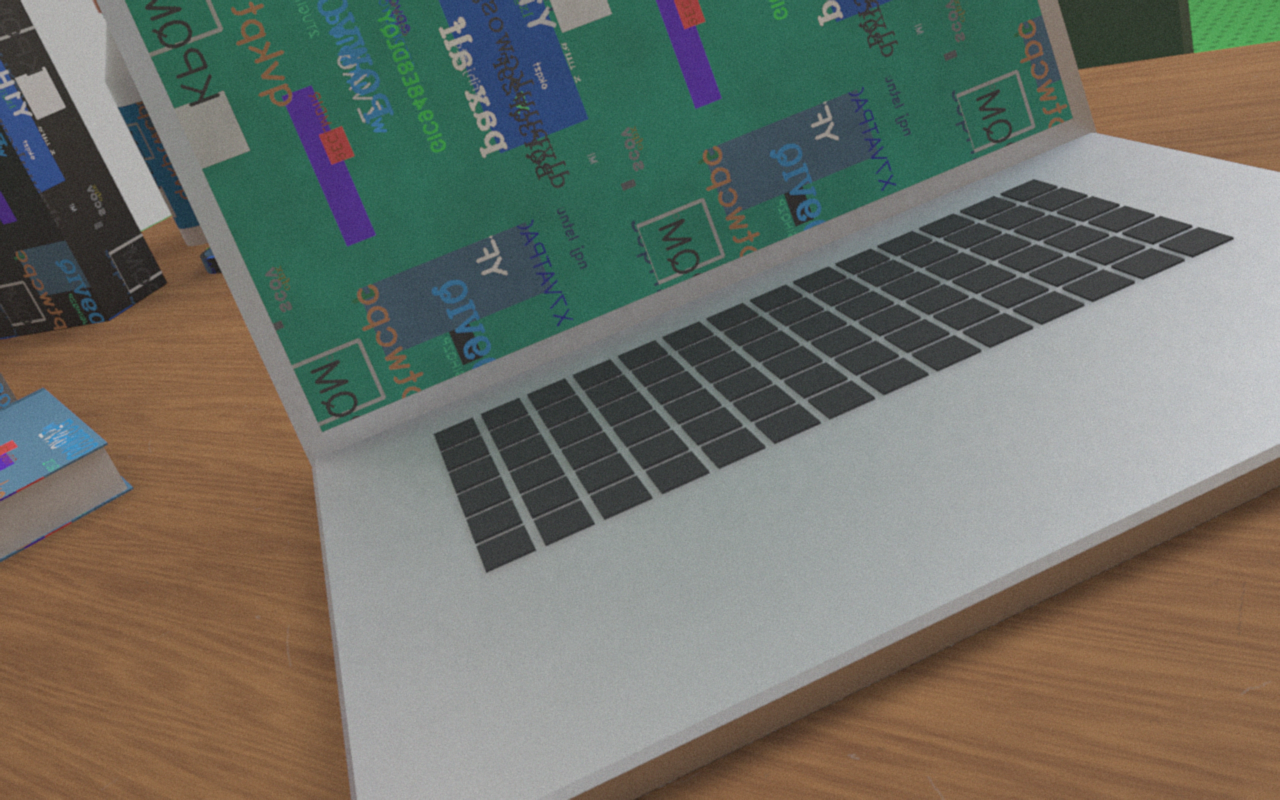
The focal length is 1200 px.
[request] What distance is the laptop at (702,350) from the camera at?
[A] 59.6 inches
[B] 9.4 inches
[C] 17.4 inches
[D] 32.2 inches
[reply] [C] 17.4 inches
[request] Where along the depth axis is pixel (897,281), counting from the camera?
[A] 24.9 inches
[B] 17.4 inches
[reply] [B] 17.4 inches
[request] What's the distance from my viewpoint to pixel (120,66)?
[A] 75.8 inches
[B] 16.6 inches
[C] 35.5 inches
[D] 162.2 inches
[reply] [C] 35.5 inches
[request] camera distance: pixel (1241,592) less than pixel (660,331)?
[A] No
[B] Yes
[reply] [B] Yes
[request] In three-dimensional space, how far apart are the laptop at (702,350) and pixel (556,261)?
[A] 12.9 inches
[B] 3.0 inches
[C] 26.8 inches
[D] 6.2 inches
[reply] [B] 3.0 inches
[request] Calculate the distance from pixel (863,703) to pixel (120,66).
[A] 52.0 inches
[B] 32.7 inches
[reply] [B] 32.7 inches
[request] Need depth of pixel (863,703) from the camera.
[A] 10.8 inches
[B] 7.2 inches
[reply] [A] 10.8 inches
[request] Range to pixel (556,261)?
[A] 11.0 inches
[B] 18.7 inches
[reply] [B] 18.7 inches
